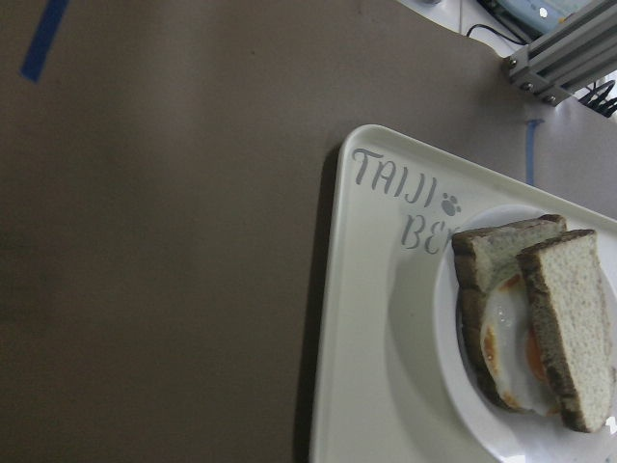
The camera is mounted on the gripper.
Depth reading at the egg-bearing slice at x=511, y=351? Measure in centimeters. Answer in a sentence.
The depth is 31.8 cm.
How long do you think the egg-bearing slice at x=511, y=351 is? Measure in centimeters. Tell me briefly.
Around 9.0 cm long.
